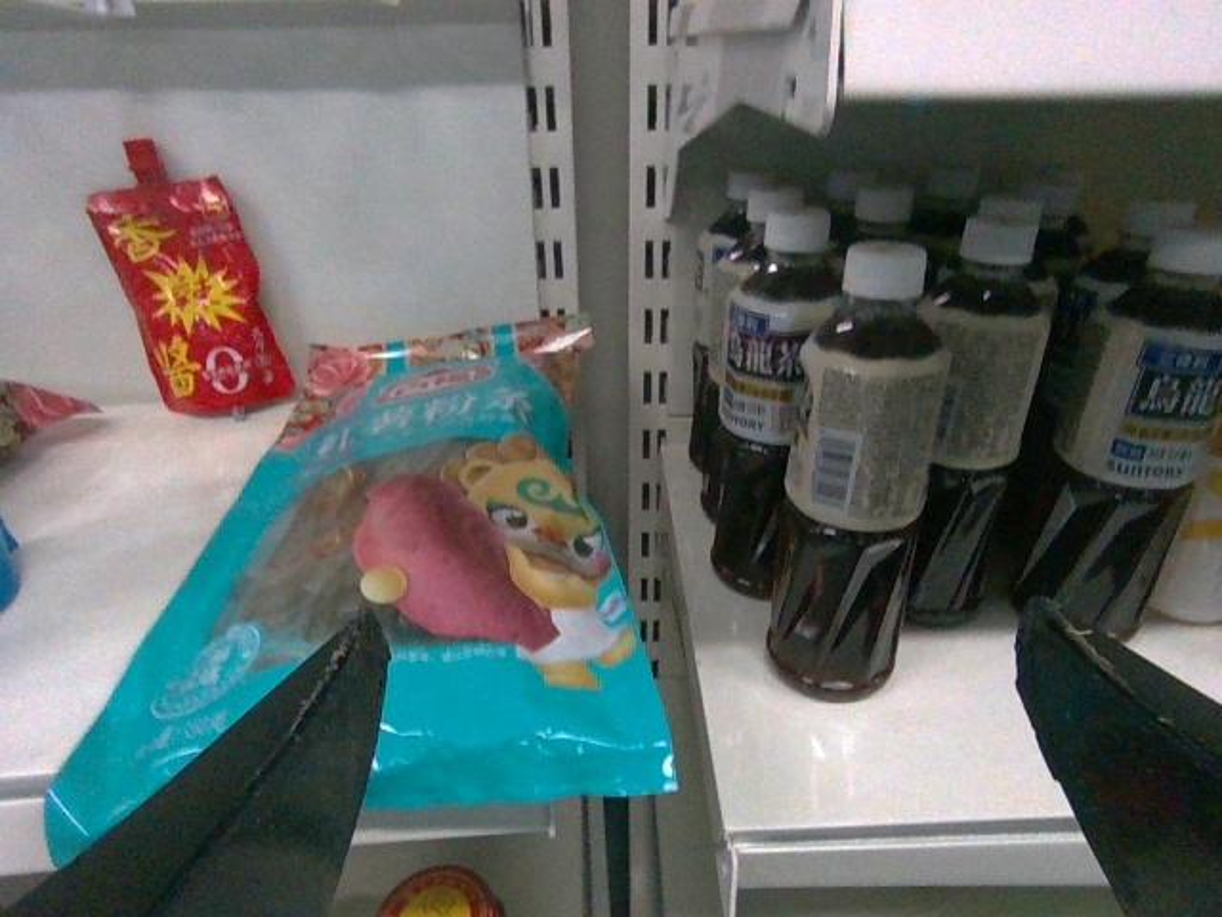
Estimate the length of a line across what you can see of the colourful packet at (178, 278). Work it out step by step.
True span ~ 8.7 cm
Opposite edges: (129, 299), (251, 250)
Span in the image = sqrt((251 - 129)**2 + (299 - 250)**2) = 131 px
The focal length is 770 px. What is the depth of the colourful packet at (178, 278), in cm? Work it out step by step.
Distance from the camera = focal length * true span / span in the image = 770 * 8.7 / 131 = 51.1 cm
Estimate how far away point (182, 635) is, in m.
0.312
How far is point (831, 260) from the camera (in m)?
0.364
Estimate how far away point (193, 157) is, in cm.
48.2
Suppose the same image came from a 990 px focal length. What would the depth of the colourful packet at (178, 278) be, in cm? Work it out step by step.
Distance from the camera = focal length * true span / span in the image = 990 * 8.7 / 131 = 65.7 cm
